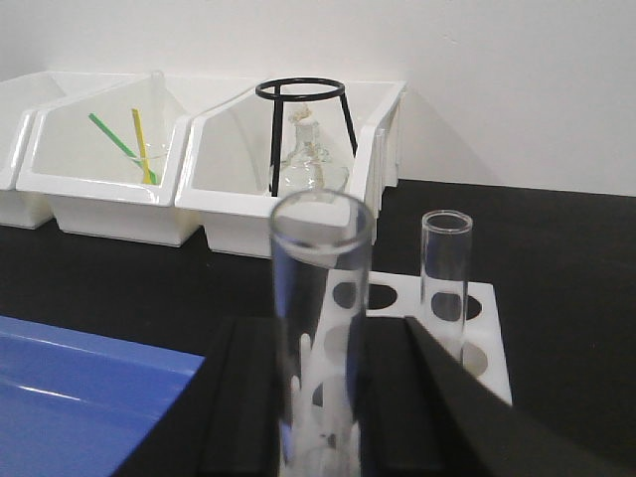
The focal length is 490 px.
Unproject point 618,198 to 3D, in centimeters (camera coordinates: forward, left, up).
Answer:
(50.8, -31.3, 2.7)

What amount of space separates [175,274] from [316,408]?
326 mm

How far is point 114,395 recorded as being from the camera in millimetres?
273

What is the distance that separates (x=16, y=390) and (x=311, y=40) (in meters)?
0.423

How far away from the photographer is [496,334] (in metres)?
0.184

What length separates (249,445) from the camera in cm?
7.0

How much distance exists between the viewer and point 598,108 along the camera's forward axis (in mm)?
488

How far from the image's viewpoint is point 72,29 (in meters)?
0.613

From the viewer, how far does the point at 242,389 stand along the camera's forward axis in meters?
0.084

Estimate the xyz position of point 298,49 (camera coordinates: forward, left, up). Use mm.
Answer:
(545, 18, 194)

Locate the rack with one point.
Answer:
(484,328)

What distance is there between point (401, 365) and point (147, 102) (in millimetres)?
558

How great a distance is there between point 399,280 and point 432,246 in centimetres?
7.0

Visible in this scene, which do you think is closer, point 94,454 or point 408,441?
point 408,441

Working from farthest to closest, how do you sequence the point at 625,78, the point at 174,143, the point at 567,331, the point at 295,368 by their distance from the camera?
the point at 625,78
the point at 174,143
the point at 567,331
the point at 295,368

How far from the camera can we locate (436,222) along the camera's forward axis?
158 mm

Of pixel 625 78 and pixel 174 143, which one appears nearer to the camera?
pixel 174 143

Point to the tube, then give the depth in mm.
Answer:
(320, 328), 92 mm

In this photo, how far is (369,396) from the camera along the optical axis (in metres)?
0.085
